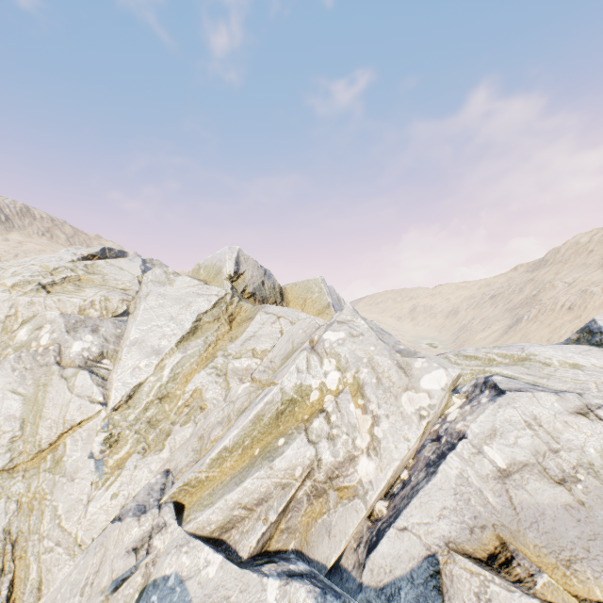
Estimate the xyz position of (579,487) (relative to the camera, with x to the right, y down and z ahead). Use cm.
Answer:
(507, 339, 549)

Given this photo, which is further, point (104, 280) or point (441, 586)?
point (104, 280)

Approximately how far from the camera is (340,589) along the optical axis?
17.2ft

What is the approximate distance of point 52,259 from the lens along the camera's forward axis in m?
21.3

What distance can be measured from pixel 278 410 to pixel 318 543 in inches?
120

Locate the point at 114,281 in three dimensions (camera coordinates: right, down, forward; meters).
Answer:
(-12.72, -1.38, 20.50)

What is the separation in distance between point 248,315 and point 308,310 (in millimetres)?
5834

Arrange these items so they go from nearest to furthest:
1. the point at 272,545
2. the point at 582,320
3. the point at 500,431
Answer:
the point at 500,431, the point at 272,545, the point at 582,320

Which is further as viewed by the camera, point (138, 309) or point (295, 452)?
point (138, 309)

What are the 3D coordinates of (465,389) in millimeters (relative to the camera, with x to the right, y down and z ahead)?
(5048, 2705, 9258)

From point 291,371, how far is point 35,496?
11.0 metres

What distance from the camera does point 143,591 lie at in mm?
5980

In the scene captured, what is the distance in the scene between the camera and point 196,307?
1554cm

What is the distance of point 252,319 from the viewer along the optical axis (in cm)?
1549

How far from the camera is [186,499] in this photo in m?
7.98

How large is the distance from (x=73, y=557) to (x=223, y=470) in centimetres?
655

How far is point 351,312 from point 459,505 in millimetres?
6189

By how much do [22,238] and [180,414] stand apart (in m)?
80.3

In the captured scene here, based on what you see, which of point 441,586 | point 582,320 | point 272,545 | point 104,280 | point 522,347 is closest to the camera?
point 441,586

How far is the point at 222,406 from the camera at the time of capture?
11.2 metres

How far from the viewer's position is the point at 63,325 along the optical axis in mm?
15273

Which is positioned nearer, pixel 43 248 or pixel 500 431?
pixel 500 431

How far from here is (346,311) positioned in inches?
427
